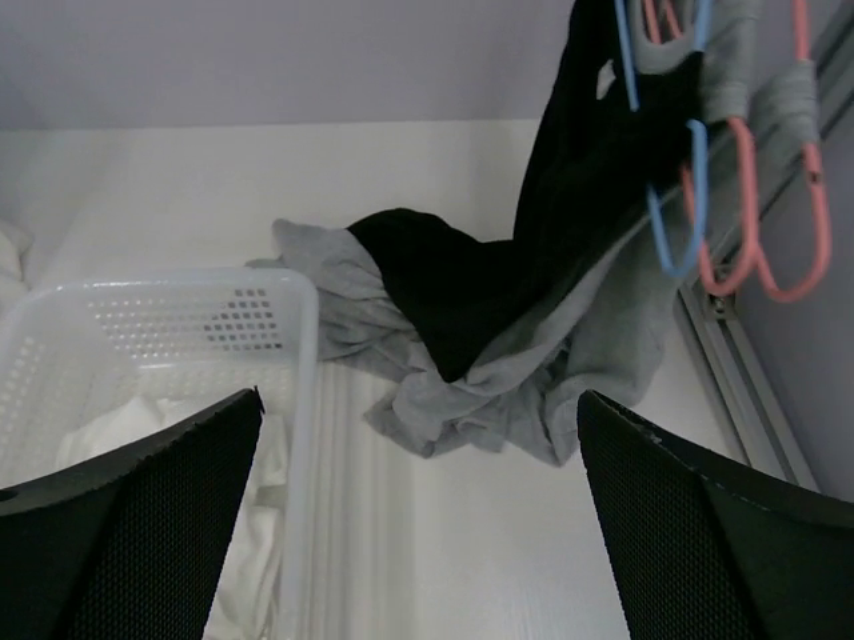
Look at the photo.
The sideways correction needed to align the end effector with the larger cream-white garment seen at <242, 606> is 0.14 meters to the left.
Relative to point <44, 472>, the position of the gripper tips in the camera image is higher.
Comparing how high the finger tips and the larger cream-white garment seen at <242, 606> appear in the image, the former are higher.
